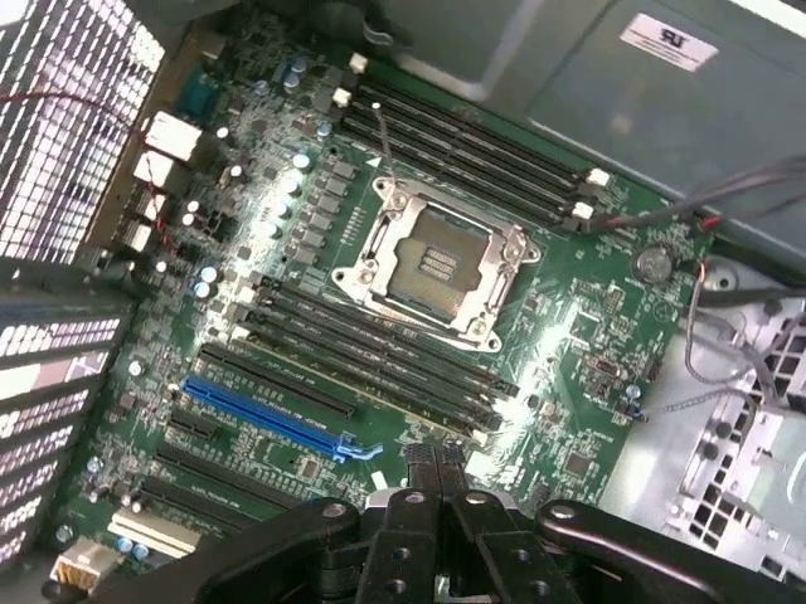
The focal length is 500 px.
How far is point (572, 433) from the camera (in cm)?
28.6
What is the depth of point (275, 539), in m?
0.09
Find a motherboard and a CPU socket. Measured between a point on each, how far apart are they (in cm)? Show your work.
Motherboard: at (357, 301), depth ~ 27.4 cm
CPU socket: at (437, 264), depth ~ 27.9 cm
Gap across the image ~ 4.9 cm
Depth gap = 27.9 - 27.4 = 0.5 cm
Straight-line distance = sqrt(gap across the image**2 + depth gap**2) = sqrt(4.9**2 + 0.5**2) = 4.9 cm
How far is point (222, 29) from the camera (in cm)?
26.1
